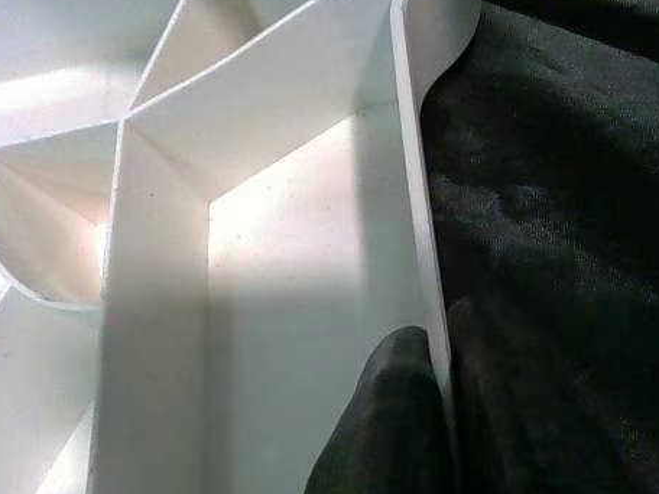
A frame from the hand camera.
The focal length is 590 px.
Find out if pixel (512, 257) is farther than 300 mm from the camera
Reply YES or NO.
NO

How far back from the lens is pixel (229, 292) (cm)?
14.4 cm or so.

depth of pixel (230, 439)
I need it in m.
Close to 0.127 m.

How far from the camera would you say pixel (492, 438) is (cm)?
6.1 cm.

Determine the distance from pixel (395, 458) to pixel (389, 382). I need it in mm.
They're about 11 mm apart.

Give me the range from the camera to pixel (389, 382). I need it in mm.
I'd estimate 71 mm.

